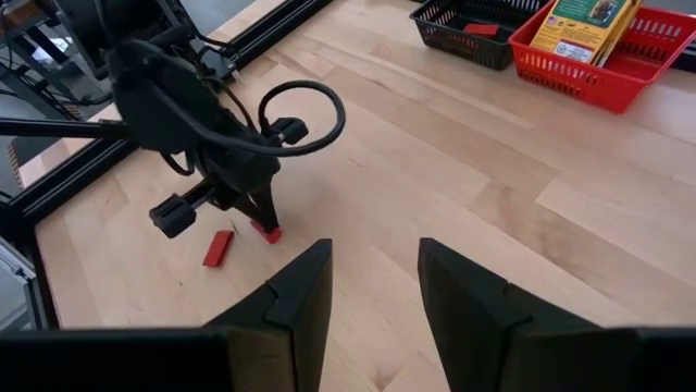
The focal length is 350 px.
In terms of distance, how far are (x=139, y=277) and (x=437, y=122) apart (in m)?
0.42

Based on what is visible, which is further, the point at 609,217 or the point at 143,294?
the point at 143,294

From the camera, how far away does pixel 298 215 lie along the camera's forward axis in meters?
0.43

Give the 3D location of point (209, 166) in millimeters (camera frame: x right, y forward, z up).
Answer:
(-132, 339, 26)

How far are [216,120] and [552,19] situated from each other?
403mm

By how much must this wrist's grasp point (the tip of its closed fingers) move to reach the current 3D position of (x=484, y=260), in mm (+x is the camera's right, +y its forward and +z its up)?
(122, 230, -46)

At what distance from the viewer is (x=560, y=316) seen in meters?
0.06

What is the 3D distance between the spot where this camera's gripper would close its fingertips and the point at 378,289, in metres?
0.25

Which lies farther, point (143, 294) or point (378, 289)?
point (143, 294)

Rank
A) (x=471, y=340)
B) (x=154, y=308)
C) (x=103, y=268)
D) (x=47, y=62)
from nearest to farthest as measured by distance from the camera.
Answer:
(x=471, y=340), (x=154, y=308), (x=103, y=268), (x=47, y=62)

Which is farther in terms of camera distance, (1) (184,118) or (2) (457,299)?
(1) (184,118)

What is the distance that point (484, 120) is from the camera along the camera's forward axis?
1.428 ft

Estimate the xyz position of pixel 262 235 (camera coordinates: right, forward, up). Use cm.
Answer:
(-10.0, 42.2, -5.0)

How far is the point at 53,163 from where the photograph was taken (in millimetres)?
637

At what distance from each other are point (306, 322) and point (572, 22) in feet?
1.59

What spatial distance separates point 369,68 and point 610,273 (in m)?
0.41

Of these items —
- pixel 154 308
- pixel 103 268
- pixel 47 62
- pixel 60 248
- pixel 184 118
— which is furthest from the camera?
pixel 47 62

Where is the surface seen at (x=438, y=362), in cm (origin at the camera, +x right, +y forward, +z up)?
(7.9, 30.1, -14.4)

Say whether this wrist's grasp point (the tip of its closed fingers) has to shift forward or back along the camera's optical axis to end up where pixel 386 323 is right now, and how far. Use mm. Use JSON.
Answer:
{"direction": "forward", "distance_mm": 221}

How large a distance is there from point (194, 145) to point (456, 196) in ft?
0.87

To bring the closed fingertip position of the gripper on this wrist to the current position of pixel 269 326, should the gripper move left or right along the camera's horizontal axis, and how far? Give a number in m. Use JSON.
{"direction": "left", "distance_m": 0.023}

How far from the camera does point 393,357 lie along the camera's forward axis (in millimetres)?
313

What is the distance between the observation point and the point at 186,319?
38.9cm

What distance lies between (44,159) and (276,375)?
0.83 metres

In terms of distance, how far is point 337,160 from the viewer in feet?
1.51

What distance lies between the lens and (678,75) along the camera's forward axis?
398mm

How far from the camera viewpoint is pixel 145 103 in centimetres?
25.0
